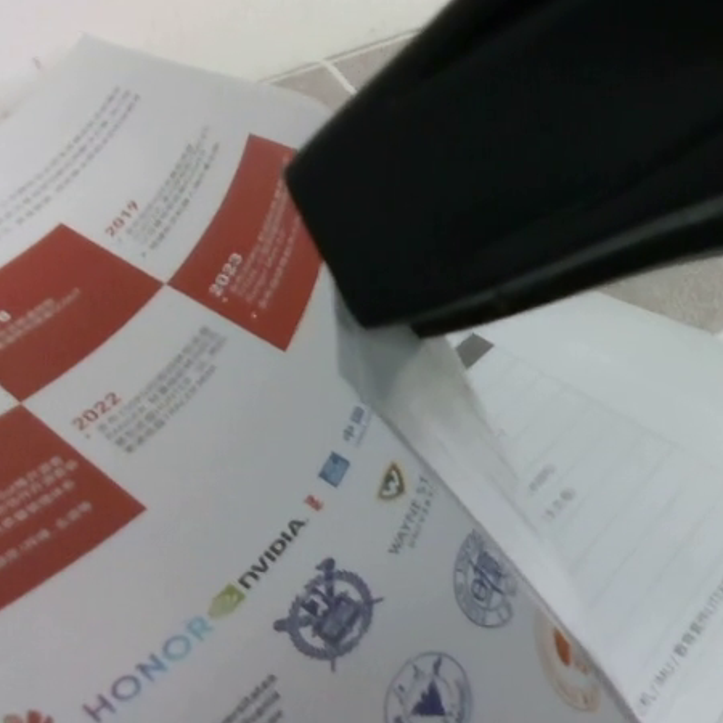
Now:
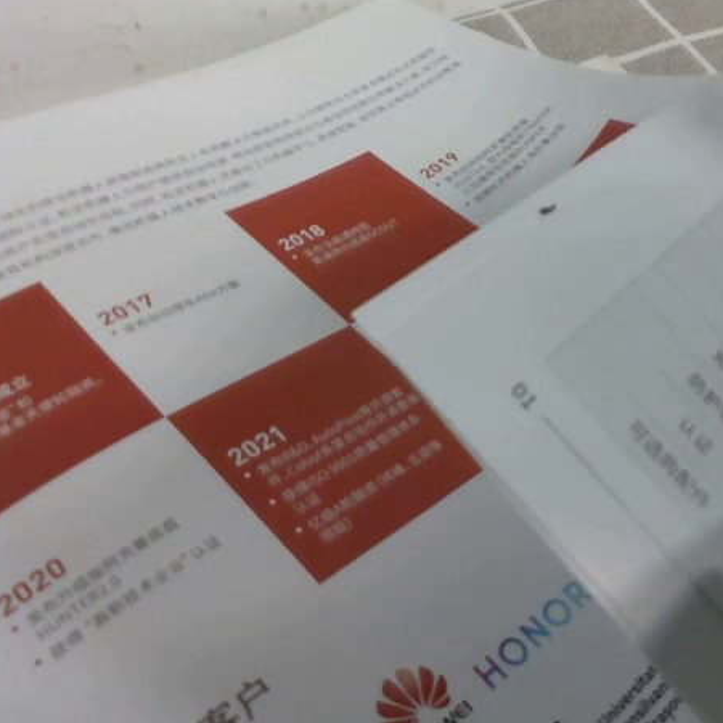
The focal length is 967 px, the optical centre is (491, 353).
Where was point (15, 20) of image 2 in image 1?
out of view
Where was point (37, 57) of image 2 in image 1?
out of view
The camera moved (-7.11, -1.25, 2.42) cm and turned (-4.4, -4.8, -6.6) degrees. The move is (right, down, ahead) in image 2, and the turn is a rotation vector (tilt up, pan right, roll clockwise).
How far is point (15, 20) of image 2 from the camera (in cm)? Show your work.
Same point in image 1: out of view, so can't triangulate
Depth ≈ 26.1 cm
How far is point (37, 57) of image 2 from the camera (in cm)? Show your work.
Same point in image 1: out of view, so can't triangulate
Depth ≈ 27.1 cm
